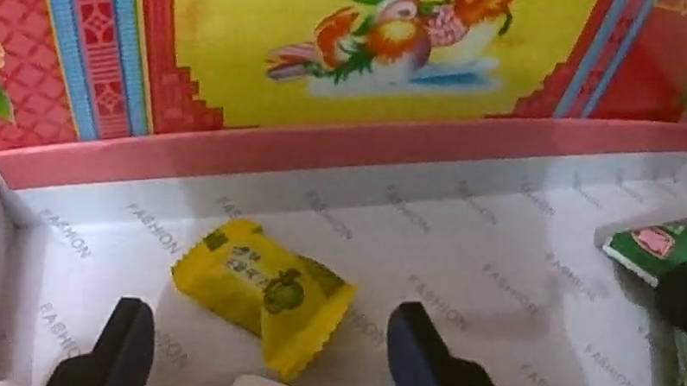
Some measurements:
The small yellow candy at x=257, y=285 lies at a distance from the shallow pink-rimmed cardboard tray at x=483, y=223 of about 0.08m.
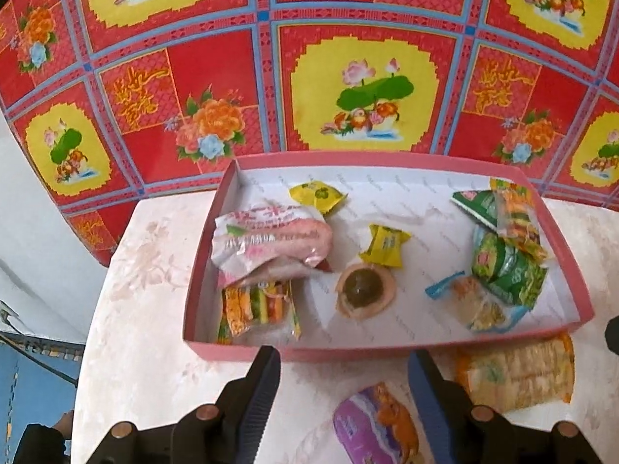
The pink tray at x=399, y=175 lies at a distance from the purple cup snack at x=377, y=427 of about 0.22m.
